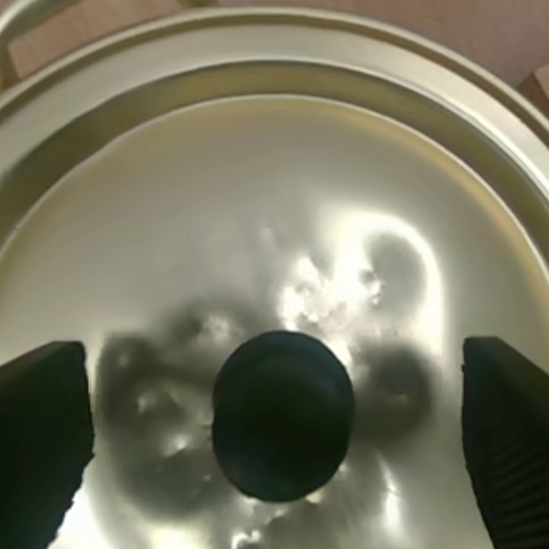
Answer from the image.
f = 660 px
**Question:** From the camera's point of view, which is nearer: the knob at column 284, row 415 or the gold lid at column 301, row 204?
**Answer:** knob

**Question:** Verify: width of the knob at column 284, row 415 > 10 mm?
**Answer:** yes

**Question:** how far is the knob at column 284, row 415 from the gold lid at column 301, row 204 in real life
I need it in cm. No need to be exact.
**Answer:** 5

